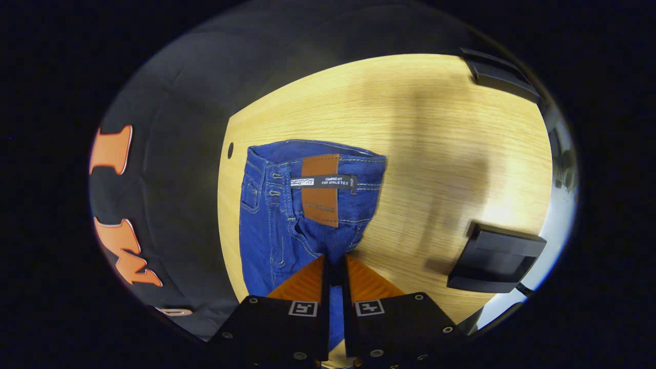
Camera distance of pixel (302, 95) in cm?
21.7cm
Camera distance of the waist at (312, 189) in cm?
13.7cm
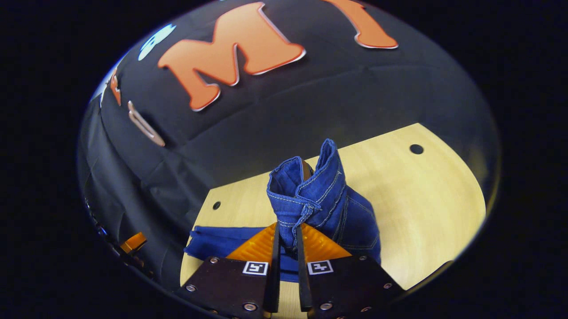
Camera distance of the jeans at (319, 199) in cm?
12.1cm
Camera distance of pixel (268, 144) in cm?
48.7cm
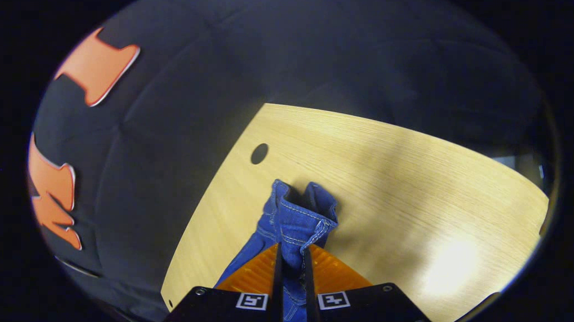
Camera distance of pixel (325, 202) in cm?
21.2cm
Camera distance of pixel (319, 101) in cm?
56.3cm
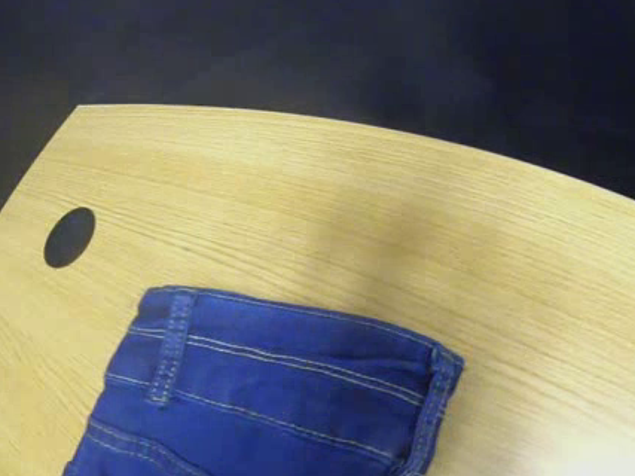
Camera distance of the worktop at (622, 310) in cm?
18.8cm
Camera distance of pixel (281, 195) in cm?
29.2cm
